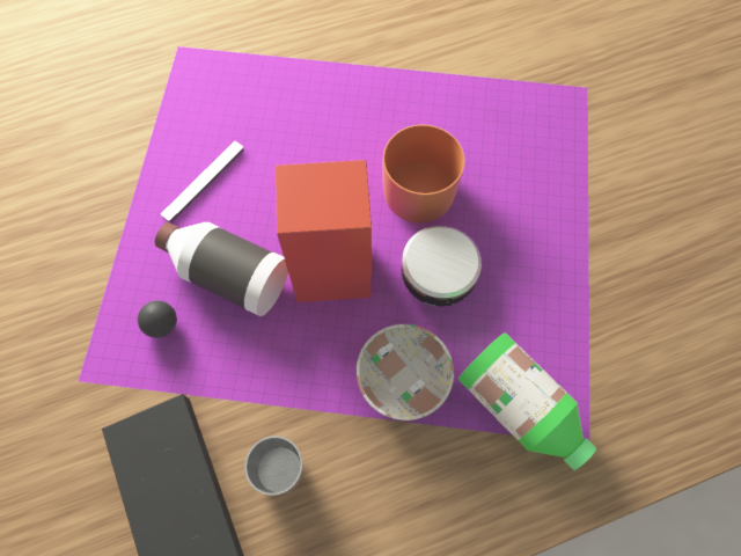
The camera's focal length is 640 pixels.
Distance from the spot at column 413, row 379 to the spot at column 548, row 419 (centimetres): 14 cm
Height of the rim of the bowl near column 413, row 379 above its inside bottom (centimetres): 3 cm
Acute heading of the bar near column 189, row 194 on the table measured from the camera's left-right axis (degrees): 52 deg
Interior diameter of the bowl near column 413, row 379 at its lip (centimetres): 9 cm
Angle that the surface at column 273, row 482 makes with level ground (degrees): 1 deg
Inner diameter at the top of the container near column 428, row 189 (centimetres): 9 cm
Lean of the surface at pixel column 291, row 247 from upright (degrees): 0 deg
